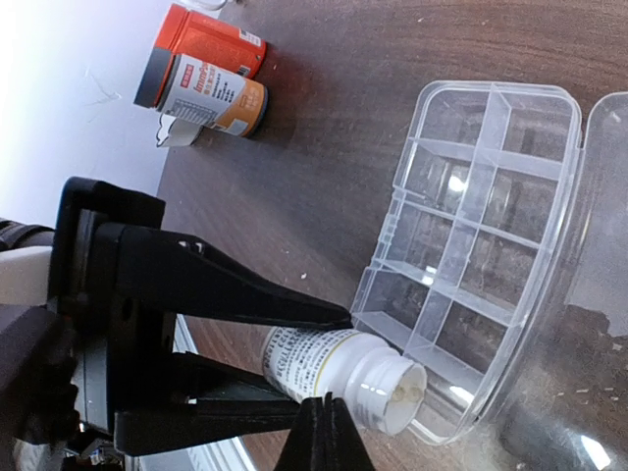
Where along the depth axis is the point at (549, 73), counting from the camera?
9.7 cm

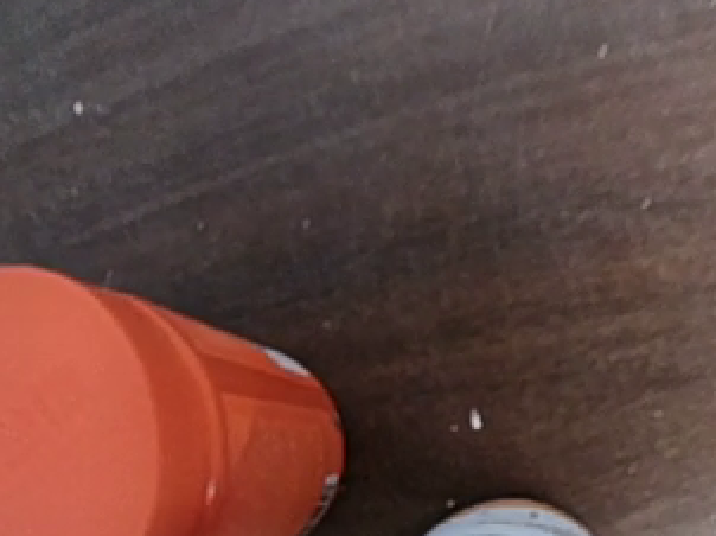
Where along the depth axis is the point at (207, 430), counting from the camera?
11.2 cm

